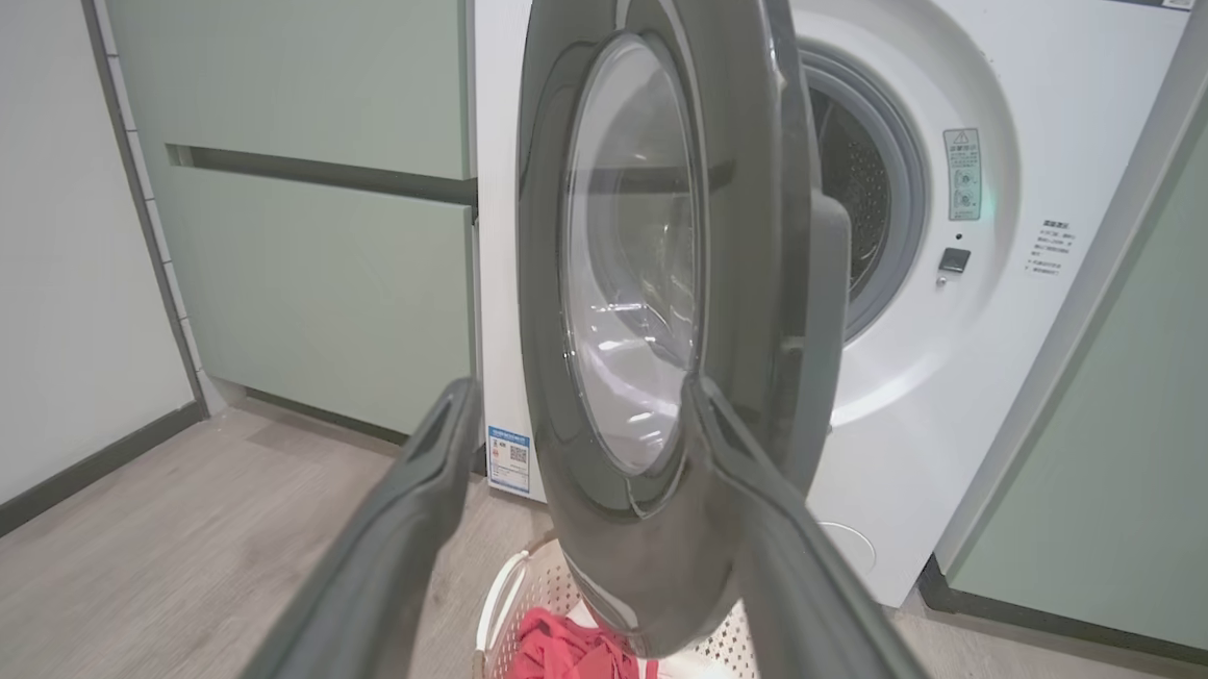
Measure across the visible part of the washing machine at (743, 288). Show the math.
True size: about 60.1 cm
Opposite edges: (479, 288), (1067, 288)
Size in the image = 1067 - 479 = 588 px
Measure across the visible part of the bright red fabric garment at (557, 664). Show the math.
True size: about 12.3 cm
Opposite edges: (511, 664), (637, 664)
Size in the image = 637 - 511 = 126 px
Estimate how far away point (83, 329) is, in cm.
75.1
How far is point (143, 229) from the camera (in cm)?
79.5
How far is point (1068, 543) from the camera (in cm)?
54.4
